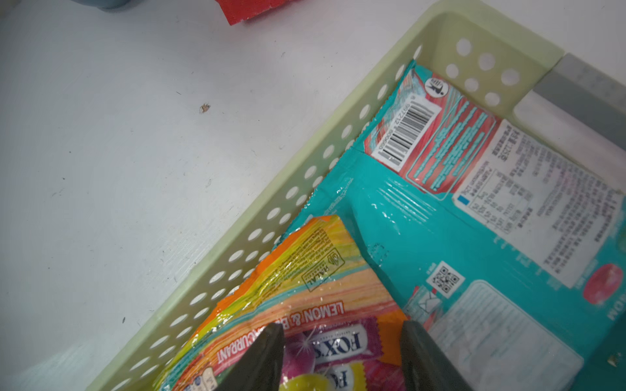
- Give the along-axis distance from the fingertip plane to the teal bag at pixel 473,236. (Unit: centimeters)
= 3.1
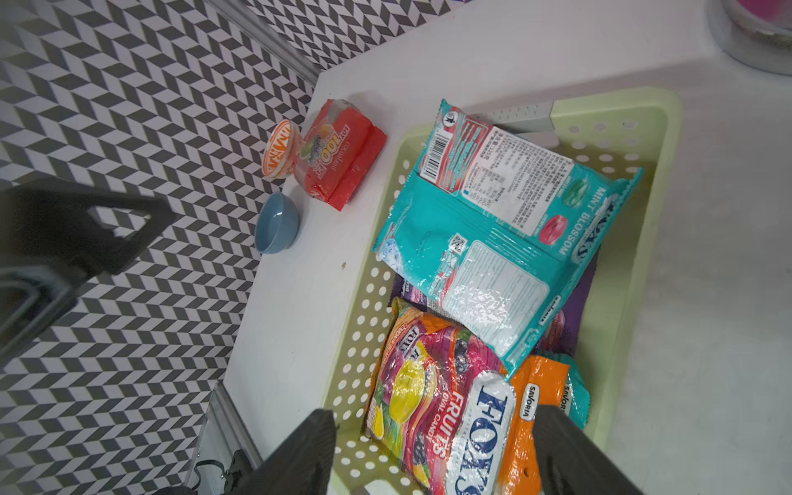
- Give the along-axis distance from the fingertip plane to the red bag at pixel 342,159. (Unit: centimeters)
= 36.6
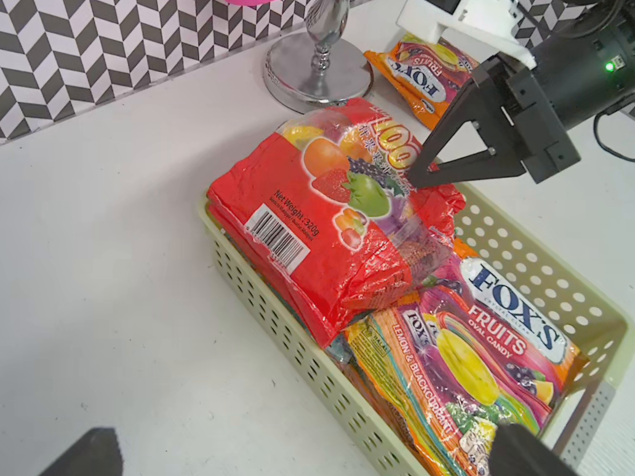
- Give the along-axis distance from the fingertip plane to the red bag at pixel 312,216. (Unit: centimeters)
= 20.1
